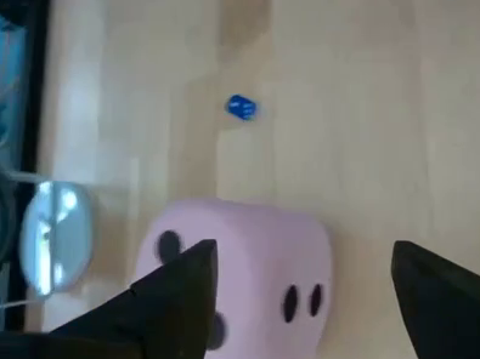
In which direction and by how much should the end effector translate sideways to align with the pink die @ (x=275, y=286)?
Something like 0.6 cm to the left.
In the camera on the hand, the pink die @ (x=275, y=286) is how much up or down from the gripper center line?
About 4.5 cm down.
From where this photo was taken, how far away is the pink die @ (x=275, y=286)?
17.5 cm.
